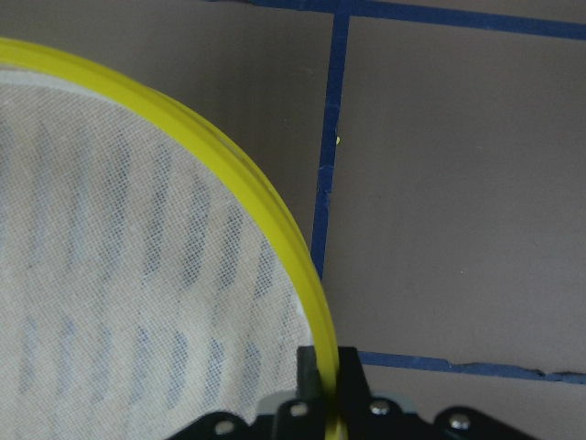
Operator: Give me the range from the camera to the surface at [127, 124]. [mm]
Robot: It's roughly 152 mm from the lens.
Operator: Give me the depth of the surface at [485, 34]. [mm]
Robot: It's roughly 270 mm from the lens.
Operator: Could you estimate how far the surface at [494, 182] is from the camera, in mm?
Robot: I'd estimate 286 mm.
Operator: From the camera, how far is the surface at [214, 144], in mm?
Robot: Looks like 125 mm.
